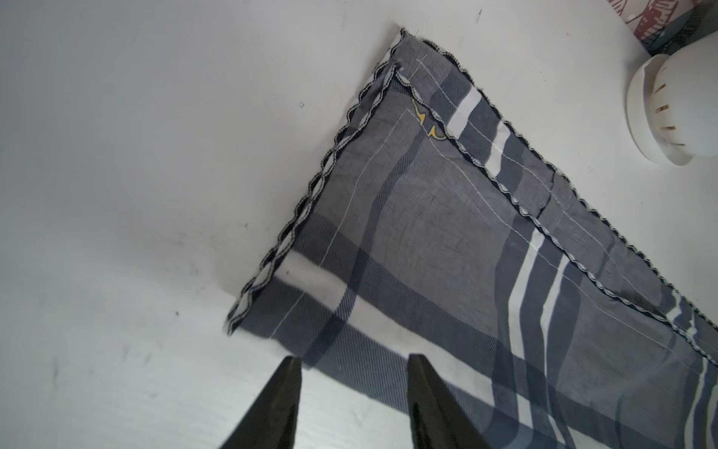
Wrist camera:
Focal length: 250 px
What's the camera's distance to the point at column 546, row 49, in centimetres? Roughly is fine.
25 centimeters

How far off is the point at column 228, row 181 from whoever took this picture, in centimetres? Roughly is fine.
14 centimeters

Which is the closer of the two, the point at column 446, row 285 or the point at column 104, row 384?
the point at column 104, row 384

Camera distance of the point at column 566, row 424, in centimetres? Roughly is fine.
22 centimeters

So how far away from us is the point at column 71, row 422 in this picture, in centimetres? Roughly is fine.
12 centimeters

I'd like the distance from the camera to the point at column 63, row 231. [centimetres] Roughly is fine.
12 centimeters

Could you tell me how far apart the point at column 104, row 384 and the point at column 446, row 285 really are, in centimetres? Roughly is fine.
20 centimeters

